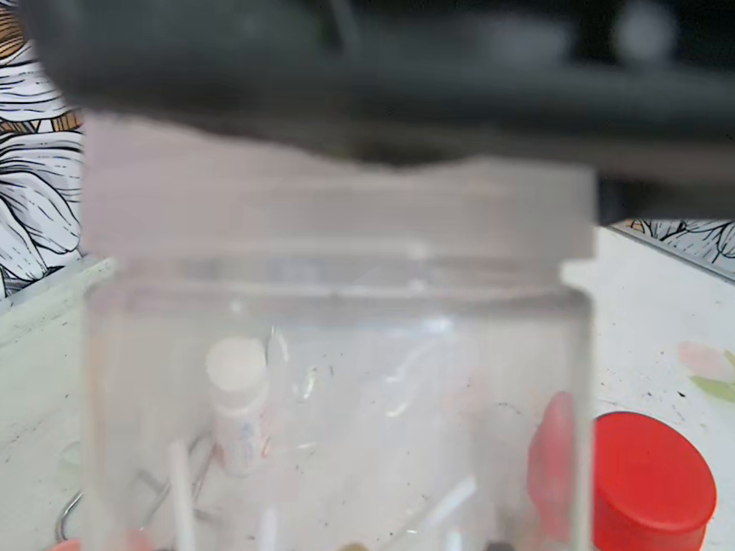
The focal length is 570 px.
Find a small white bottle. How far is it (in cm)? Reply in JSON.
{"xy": [235, 360], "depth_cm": 5.7}
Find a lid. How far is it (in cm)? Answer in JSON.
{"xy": [656, 484], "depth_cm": 29.0}
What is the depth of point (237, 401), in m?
0.057
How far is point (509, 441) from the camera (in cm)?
10.8
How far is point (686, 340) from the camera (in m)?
0.511
